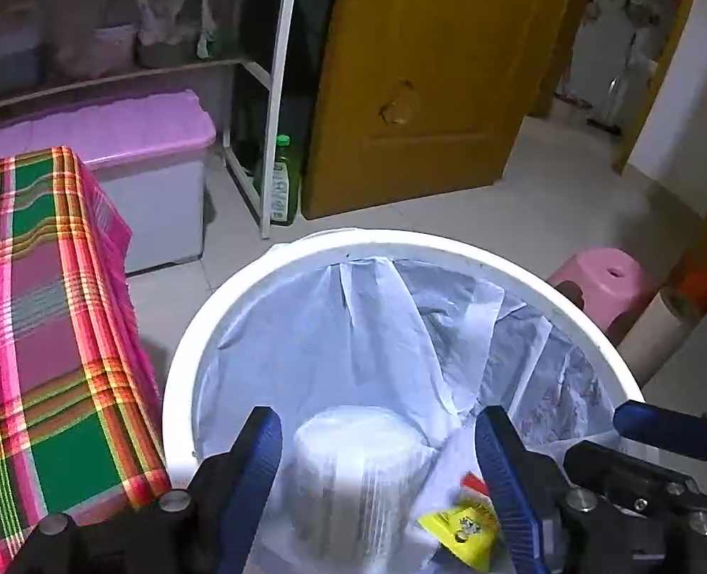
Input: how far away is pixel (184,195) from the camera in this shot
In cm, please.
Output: 82.8 cm.
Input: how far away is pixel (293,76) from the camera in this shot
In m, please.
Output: 1.038 m.
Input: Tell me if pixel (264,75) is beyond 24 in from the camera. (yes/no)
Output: Yes.
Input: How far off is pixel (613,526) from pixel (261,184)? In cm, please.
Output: 111.2 cm.
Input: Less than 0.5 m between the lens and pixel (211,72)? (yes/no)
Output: No.
